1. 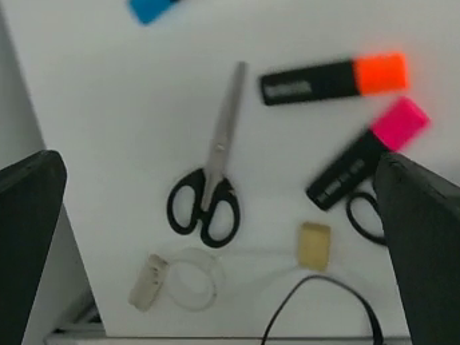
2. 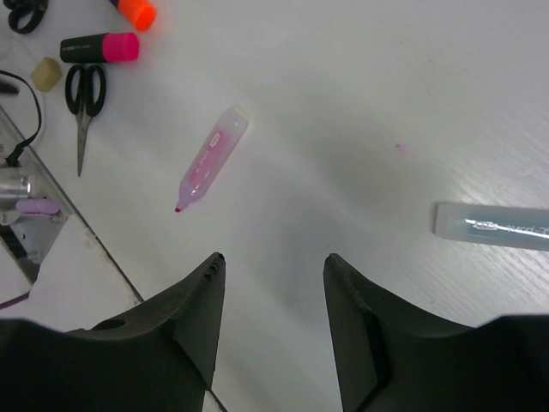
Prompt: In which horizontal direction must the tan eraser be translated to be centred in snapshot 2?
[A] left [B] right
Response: B

